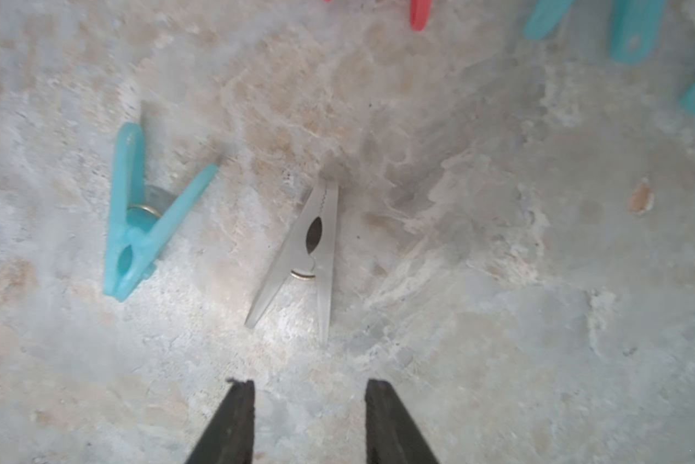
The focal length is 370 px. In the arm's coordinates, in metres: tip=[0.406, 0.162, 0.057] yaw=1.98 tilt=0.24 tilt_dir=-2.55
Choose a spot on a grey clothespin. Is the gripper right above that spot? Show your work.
Grey clothespin: at (309, 259)
Where the gripper would land: (319, 304)
Offset right in the picture ~ -0.004 m
Offset up in the picture ~ 0.016 m
Picture right, in the arm's axes = (cos(yaw), sin(yaw)) = (cos(1.98), sin(1.98)) = (-0.398, 0.917)
Picture up, in the arm's axes = (-sin(yaw), cos(yaw)) = (-0.917, -0.398)
Move = offset right * picture right + offset up * picture up = -0.004 * (-0.398, 0.917) + 0.016 * (-0.917, -0.398) = (-0.013, -0.010) m
Target = tip + move = (0.406, 0.162) + (-0.013, -0.010) = (0.393, 0.152) m
Length of the move = sqrt((-0.013)**2 + (-0.010)**2) = 0.016 m
Lined up (within 0.02 m)? 0.016 < 0.02, so yes
